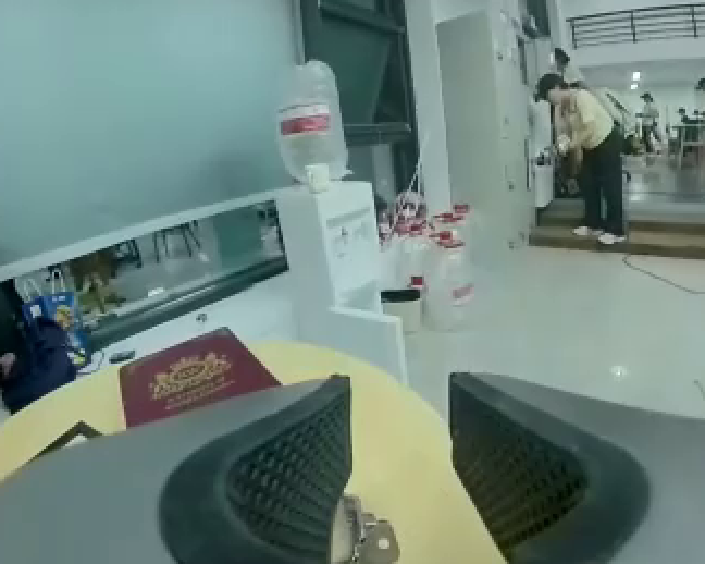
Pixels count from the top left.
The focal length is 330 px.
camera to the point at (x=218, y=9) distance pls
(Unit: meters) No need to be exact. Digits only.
1.2
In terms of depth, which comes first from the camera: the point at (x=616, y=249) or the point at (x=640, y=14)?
point at (x=616, y=249)
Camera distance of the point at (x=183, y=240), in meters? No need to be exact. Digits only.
1.6
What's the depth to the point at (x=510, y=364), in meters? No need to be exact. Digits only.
1.3
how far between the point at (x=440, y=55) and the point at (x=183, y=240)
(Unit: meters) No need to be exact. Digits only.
2.0
